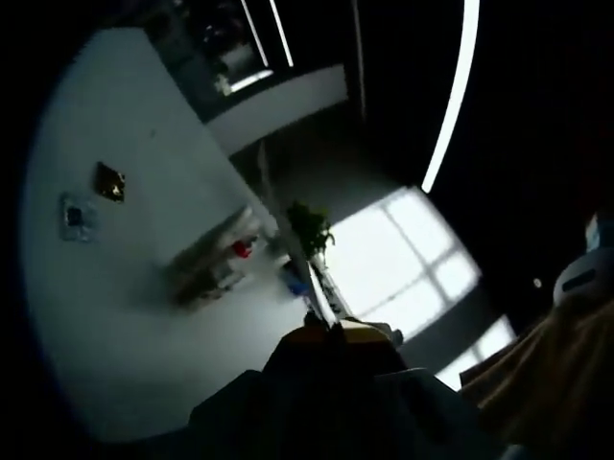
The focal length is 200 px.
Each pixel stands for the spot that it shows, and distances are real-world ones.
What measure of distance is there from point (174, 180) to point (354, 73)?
2.991 meters

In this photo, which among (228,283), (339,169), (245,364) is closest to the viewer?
(228,283)

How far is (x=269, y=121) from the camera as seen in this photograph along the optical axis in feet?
8.086

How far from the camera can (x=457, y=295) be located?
2107mm

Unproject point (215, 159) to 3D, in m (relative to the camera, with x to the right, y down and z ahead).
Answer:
(-0.530, -0.364, 0.817)

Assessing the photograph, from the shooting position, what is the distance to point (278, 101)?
2.246 meters

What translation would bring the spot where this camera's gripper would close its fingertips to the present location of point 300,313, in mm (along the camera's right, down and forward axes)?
(-118, 315, 775)

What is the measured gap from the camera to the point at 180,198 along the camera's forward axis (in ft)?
1.272

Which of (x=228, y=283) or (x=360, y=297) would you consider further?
(x=360, y=297)

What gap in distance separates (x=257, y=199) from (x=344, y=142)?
2254 millimetres

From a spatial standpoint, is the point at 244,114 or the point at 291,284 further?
the point at 244,114

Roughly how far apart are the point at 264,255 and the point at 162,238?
0.606 metres

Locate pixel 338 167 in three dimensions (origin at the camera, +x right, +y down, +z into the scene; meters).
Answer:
(0.175, -1.038, 2.962)

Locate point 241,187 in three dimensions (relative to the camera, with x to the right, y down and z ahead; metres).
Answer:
(-0.498, -0.283, 1.092)

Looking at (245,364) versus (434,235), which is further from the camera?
(434,235)

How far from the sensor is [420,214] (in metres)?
2.590

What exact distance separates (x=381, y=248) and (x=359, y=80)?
240.0 centimetres

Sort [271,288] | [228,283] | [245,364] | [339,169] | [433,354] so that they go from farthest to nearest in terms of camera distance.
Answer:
[339,169]
[433,354]
[271,288]
[245,364]
[228,283]

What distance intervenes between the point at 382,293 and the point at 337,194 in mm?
1466

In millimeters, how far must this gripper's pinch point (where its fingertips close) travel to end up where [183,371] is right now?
224

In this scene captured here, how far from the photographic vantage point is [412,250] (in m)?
2.427

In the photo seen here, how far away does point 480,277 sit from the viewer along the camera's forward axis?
212.6 cm

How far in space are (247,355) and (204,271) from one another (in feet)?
0.666

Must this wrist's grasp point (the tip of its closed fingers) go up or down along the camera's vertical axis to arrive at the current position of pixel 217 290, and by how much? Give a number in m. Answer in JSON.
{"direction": "down", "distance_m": 0.030}

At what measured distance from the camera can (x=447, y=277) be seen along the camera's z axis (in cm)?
222.2

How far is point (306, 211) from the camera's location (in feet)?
3.767

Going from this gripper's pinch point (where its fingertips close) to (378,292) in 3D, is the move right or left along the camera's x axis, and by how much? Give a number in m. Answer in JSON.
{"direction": "right", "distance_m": 0.616}
